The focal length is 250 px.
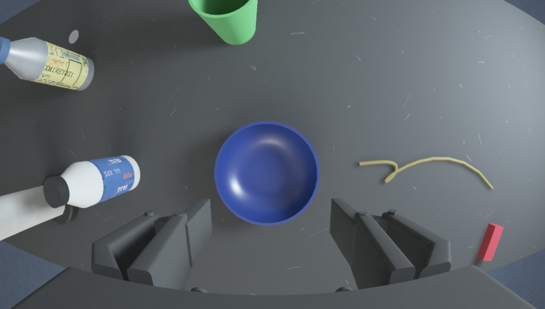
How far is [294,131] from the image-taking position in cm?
27.8

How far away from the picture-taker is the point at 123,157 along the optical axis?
0.985ft

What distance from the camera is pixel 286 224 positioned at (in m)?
0.32

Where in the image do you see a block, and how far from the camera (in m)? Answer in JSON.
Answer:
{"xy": [490, 242], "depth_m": 0.301}

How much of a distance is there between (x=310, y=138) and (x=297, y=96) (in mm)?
55

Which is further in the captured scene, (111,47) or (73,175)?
(111,47)

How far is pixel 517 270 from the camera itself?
104.6 centimetres

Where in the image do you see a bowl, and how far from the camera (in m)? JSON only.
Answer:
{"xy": [267, 173], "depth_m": 0.311}

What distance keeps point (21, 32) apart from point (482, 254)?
1.02 meters

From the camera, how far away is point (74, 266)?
33.3cm

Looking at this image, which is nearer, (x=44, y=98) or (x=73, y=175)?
(x=73, y=175)

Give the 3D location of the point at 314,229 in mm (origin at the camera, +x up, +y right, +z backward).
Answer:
(-99, 56, -320)

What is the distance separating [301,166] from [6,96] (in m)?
0.62

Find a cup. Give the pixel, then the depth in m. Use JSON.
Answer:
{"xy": [231, 23], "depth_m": 0.222}

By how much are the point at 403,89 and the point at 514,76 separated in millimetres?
279

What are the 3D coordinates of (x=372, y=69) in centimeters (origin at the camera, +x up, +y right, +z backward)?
(11.3, 13.3, -30.4)

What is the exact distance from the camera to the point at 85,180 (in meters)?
0.21

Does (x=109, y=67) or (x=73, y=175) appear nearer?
(x=73, y=175)

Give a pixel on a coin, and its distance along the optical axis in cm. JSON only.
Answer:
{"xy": [73, 37], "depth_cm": 30.1}

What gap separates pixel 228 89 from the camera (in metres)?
0.31

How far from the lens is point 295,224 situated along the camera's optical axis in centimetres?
32.0

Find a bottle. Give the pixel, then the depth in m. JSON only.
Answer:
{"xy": [92, 181], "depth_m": 0.215}
